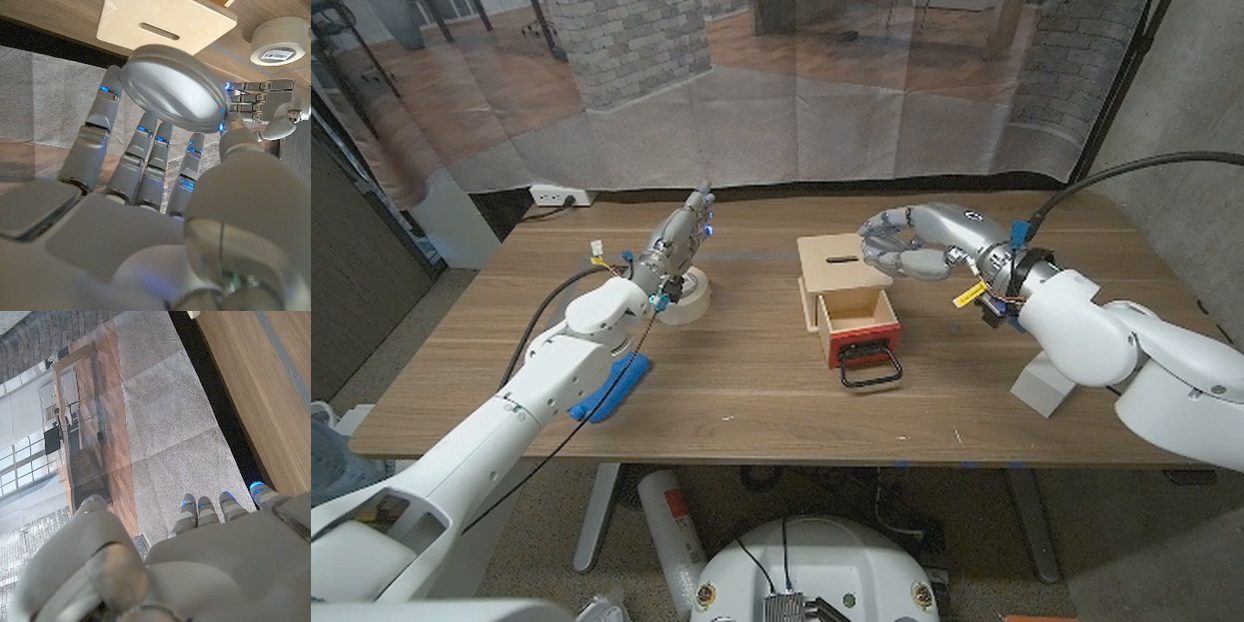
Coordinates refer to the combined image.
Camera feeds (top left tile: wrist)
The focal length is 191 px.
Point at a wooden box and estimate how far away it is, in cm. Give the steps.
Pixel: (164, 21)
Edge pixels: (98, 27), (233, 27)
Span in pixels = 233 - 98 = 135 px
True span ≈ 17.8 cm
Depth = focal length · true span / span in pixels = 191 · 17.8 / 135 = 25.2 cm
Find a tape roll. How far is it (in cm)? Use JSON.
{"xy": [281, 39], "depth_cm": 39.4}
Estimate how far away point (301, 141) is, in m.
1.751
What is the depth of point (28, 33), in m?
0.465
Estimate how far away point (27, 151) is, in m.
0.451
